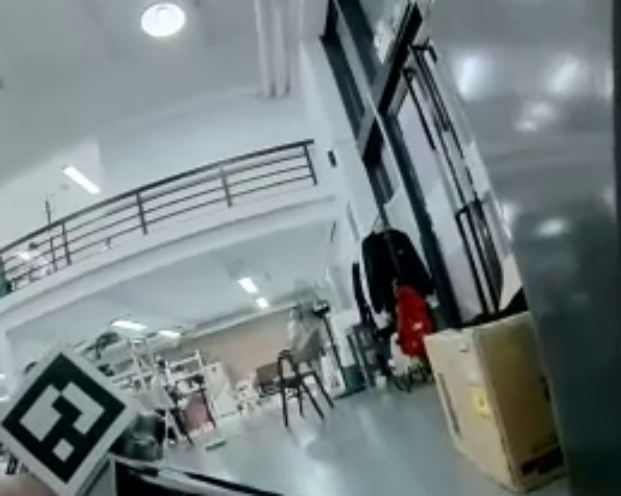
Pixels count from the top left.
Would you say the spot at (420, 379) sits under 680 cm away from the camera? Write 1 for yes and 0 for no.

1

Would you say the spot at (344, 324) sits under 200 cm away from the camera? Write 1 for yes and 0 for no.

0

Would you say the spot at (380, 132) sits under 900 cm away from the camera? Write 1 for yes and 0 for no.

1

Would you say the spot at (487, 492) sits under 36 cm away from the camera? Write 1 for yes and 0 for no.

0

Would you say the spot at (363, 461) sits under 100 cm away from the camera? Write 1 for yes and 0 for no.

0

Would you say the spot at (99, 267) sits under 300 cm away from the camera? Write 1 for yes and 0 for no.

0

